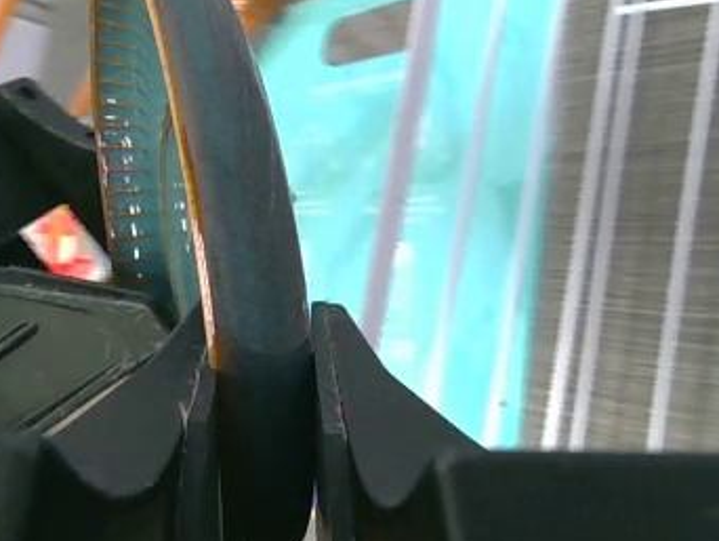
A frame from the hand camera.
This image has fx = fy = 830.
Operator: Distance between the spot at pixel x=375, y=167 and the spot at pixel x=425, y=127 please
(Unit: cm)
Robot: 3.9
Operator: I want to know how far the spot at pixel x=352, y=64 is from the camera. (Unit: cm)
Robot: 47.3
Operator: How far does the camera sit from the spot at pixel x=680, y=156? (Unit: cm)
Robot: 32.2
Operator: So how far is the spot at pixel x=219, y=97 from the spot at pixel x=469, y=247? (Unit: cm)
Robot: 29.5
